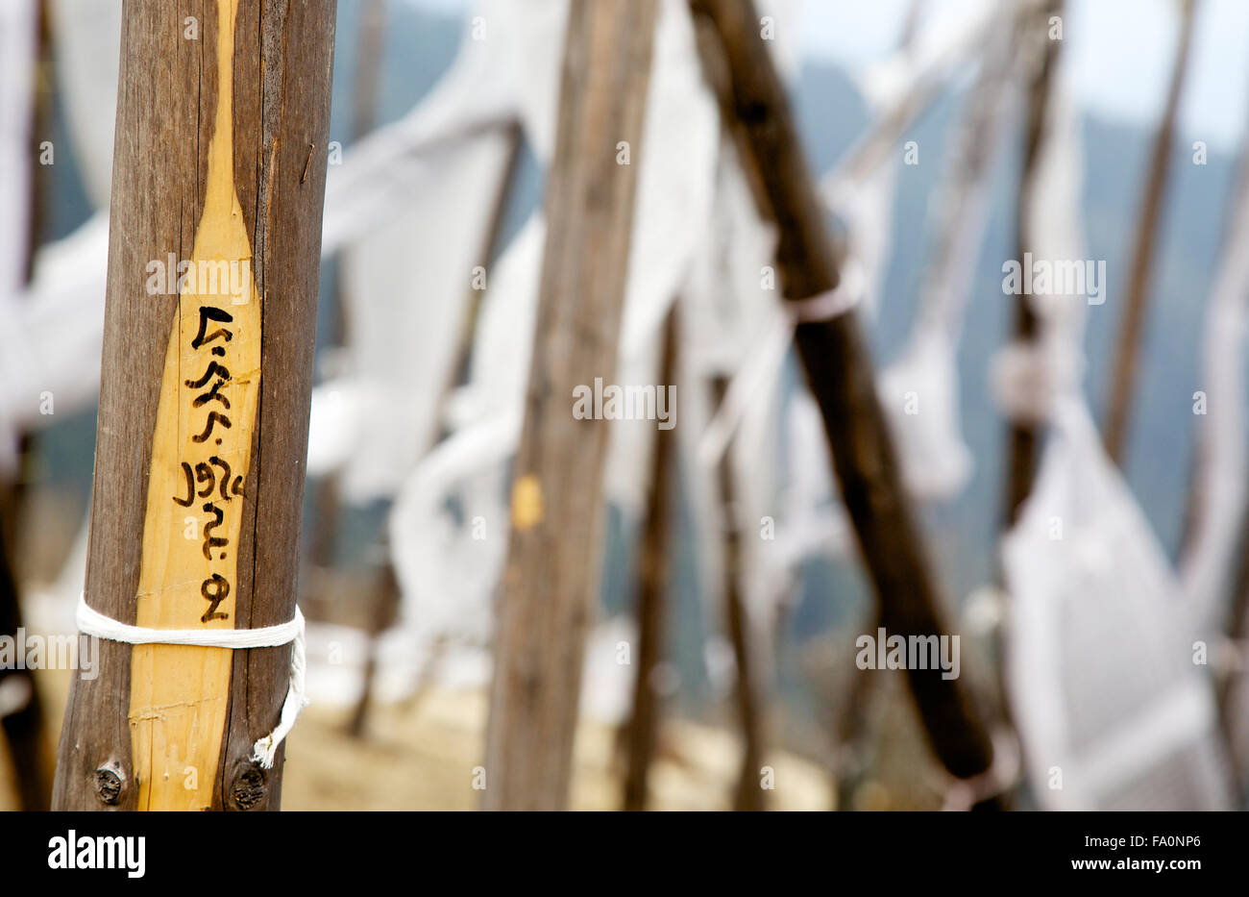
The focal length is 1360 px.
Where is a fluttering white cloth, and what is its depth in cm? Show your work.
Pixel: (1097, 583)
Endpoints: (1057, 73), (1127, 808)
Span in the image = √((1127 − 1057)² + (808 − 73)²) = 738 px
Actual span ≈ 115.9 cm
Depth = focal length × actual span / span in the image = 1360 × 115.9 / 738 = 213.6 cm
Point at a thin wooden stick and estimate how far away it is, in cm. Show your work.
Pixel: (650, 595)
Endpoints: (636, 809), (673, 303)
Span in the image = √((673 − 636)² + (809 − 303)²) = 507 px
Actual span ≈ 100.9 cm
Depth = focal length × actual span / span in the image = 1360 × 100.9 / 507 = 270.7 cm
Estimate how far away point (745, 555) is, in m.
2.611
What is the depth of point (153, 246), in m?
1.229
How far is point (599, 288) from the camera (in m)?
1.615
